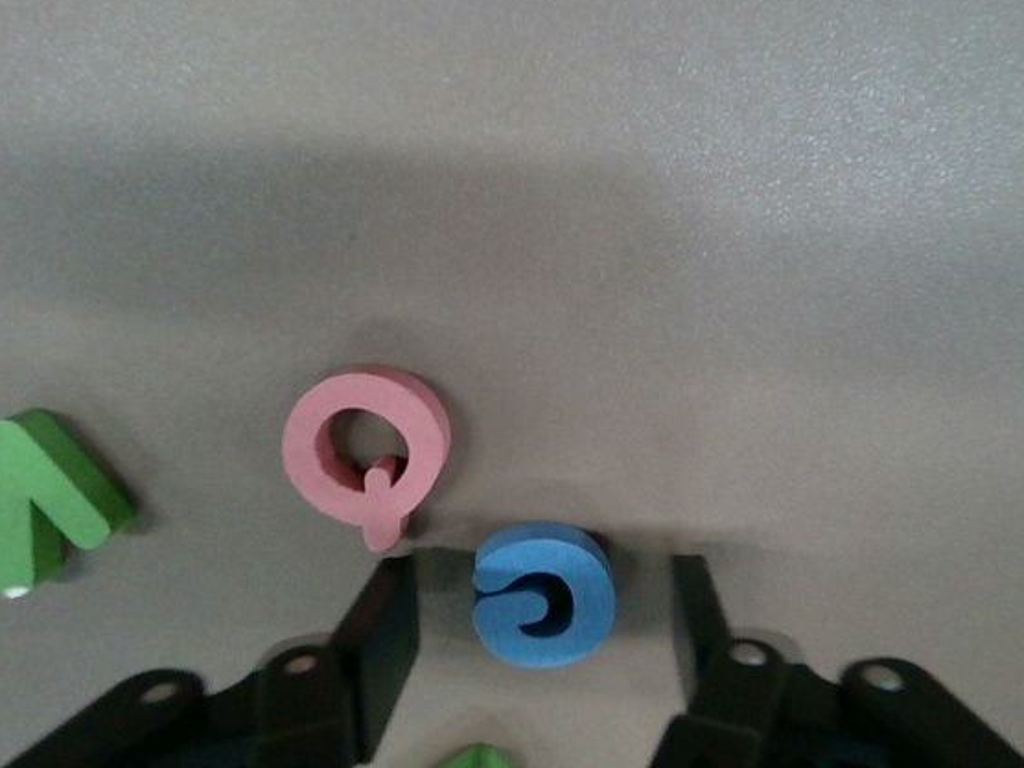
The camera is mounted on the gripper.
**How far does the camera sit from the blue curled letter located at column 542, row 595? Reply in plain English.**
151 mm, roughly.

**Edge to edge, how wide is the blue curled letter located at column 542, row 595? Reply in plain English.**
My estimate is 30 mm.

